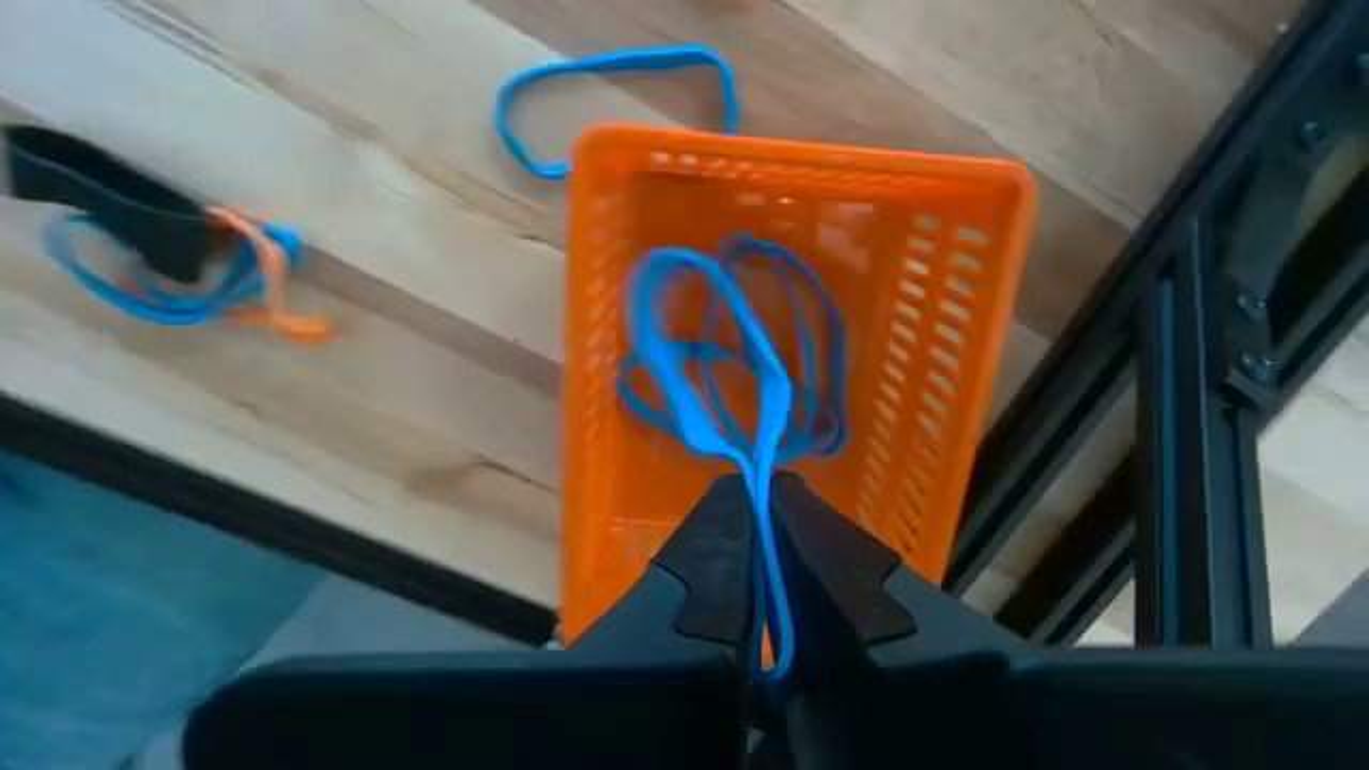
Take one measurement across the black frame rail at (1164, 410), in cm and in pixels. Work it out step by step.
Actual span ≈ 19.0 cm
Endpoints: (1108, 602), (1268, 56)
Span in pixels = √((1268 - 1108)² + (602 - 56)²) = 569 px
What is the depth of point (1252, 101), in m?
0.210
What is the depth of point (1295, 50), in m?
0.204
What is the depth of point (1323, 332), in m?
0.224
